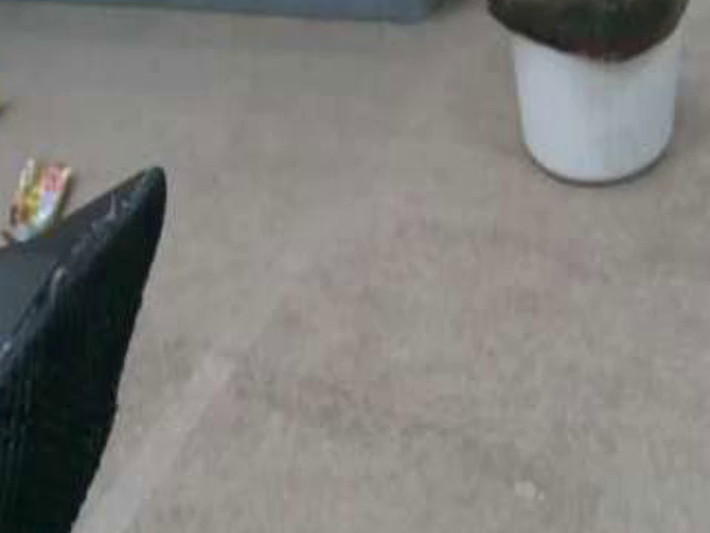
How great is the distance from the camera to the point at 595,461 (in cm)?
65.4

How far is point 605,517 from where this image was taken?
0.619 m

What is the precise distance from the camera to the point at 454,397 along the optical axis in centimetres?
73.7

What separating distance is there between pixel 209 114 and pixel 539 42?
2.006 feet

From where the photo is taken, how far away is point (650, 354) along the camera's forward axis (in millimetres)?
718

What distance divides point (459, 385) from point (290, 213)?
1.165ft

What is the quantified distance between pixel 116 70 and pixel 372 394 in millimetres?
928

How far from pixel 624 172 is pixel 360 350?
0.377 m

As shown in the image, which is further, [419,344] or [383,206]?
[383,206]

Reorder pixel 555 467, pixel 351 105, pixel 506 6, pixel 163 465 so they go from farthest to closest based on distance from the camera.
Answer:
pixel 351 105
pixel 506 6
pixel 163 465
pixel 555 467

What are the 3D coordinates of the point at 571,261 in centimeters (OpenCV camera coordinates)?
(24.9, -0.4, 82.9)

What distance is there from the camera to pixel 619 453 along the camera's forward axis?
0.656m

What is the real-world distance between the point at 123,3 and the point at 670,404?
1.413 metres

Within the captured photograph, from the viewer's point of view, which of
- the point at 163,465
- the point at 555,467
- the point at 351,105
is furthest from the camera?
the point at 351,105

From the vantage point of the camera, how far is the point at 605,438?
0.668 meters

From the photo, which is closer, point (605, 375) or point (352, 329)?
point (605, 375)

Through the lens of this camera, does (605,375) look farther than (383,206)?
No

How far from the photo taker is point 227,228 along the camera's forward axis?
3.295 ft

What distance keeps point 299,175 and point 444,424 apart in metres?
0.441

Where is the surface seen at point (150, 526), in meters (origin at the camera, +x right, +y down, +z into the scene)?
(-0.193, 0.184, 0.709)

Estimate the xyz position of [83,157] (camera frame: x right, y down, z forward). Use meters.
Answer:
(-0.451, -0.136, 1.229)

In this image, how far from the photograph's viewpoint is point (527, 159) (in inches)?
38.40

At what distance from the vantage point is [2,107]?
1.445 metres
